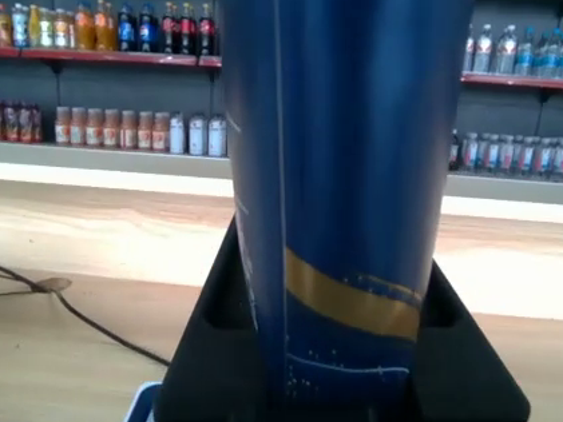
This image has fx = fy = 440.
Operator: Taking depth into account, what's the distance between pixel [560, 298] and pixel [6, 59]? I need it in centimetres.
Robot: Around 230.5 cm
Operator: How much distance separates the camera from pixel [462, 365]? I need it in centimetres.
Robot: Around 7.3 cm
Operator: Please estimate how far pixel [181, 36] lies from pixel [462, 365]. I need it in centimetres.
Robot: Around 196.4 cm
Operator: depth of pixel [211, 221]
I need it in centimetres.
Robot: Around 52.5 cm
